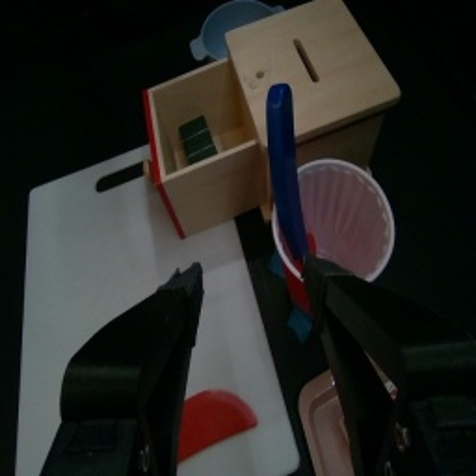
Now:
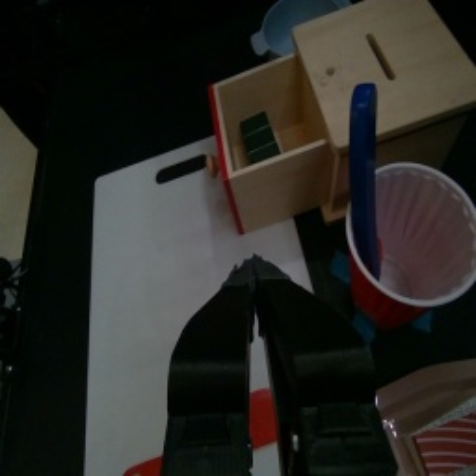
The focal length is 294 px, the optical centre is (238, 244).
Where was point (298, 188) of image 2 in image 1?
[235, 189]
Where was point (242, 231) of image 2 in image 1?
[183, 235]
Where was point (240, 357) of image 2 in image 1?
on the gripper
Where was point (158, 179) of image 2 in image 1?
[99, 187]
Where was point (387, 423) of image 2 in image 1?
[322, 410]
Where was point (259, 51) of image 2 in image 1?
[198, 56]
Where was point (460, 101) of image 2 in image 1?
[374, 101]
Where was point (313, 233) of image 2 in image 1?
[253, 233]
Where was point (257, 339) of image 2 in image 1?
[198, 341]
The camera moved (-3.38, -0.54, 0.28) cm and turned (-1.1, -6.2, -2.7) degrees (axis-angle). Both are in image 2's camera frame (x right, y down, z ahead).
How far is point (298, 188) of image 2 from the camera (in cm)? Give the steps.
In image 1: (235, 189)
Lens distortion: small, but non-square pixels can throw off triangulation
Estimated depth ~ 34.3 cm
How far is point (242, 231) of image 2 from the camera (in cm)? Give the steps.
In image 1: (183, 235)
Lens distortion: small
With the camera's turn undone = (183, 235) rotated by (1.1, 6.2, 2.7) degrees = (216, 228)
Parallax in x = 216 - 242 = -26 px
Pixels from centre = 216 - 238 = -22 px
Depth = (focal length * move right - pixels from centre * move ahead) / parallax = (294 * (-3.38) - (-22) * 0.28) / (-26) = (-993.72 - (-6.16)) / (-26) = -987.56 / (-26) = 38.0 cm
